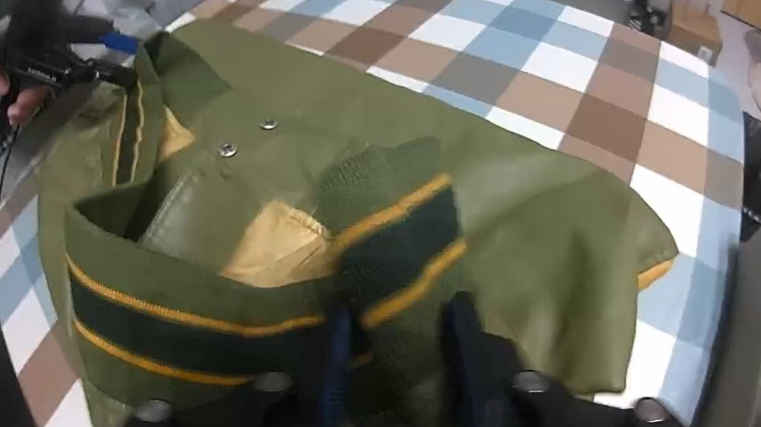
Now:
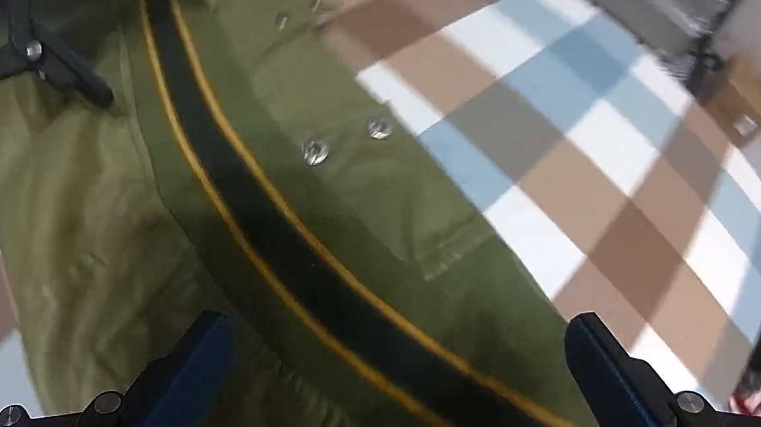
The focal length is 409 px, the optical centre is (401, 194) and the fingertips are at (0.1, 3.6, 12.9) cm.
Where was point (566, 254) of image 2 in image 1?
[550, 135]
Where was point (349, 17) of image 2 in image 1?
[339, 47]
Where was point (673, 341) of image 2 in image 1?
[664, 171]
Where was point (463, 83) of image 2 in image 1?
[436, 61]
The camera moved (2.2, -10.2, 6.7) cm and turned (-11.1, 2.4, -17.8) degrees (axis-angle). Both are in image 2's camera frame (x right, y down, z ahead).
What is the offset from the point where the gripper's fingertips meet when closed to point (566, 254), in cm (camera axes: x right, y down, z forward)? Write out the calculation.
Match in image 1: (550, 135)
Lens distortion: small
Without the rotation = (550, 135) rotated by (11.1, -2.4, 17.8) degrees = (560, 102)
Disparity in y = 102 - 254 = -152 px
Pixels from centre = 102 - 194 = -92 px
Depth = (focal length * move down - pixels from centre * move ahead) / disparity = (409 * (-10.2) - (-92) * 6.7) / (-152) = (-4171.8 - (-616.4)) / (-152) = -3555.4 / (-152) = 23.4 cm
Right of the camera: about 10.1 cm
Down from the camera: about 3.7 cm
From the fingertips = (right, down, depth) - fingertips = (10.1, 3.7, 23.4) - (0.1, 3.6, 12.9) = (10.0, 0.1, 10.5) cm
Between the fingers? no
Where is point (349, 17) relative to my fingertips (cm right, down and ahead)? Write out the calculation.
Match in image 1: (339, 47)
Lens distortion: small
Without the rotation = (339, 47) rotated by (11.1, -2.4, 17.8) degrees = (381, -67)
Disparity in y = -67 - 17 = -84 px
Pixels from centre = -67 - 194 = -261 px
Depth = (focal length * move down - pixels from centre * move ahead) / disparity = (409 * (-10.2) - (-261) * 6.7) / (-84) = (-4171.8 - (-1748.7)) / (-84) = -2423.1 / (-84) = 28.8 cm
Right of the camera: about -4.0 cm
Down from the camera: about -13.5 cm
From the fingertips = (right, down, depth) - fingertips = (-4.0, -13.5, 28.8) - (0.1, 3.6, 12.9) = (-4.1, -17.1, 15.9) cm
Between the fingers? no
